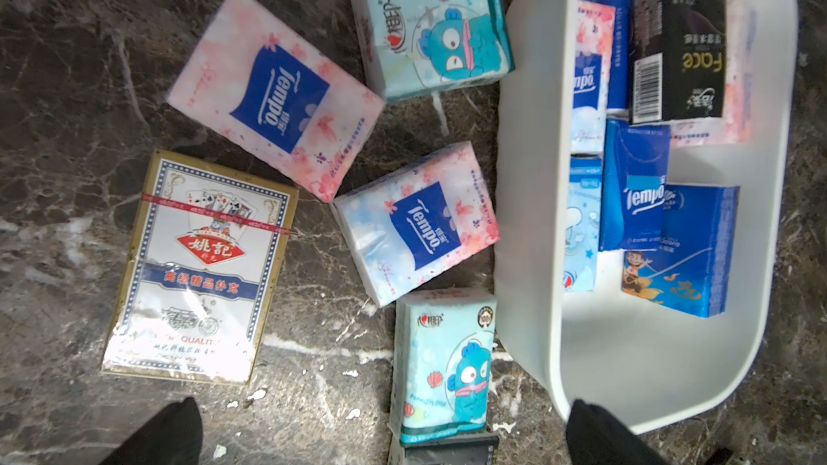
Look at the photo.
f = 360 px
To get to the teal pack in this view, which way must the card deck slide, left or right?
Right.
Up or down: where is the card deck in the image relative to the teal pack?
Up.
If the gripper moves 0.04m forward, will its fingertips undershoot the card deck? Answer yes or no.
Yes.
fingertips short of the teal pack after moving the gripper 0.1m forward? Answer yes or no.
No.
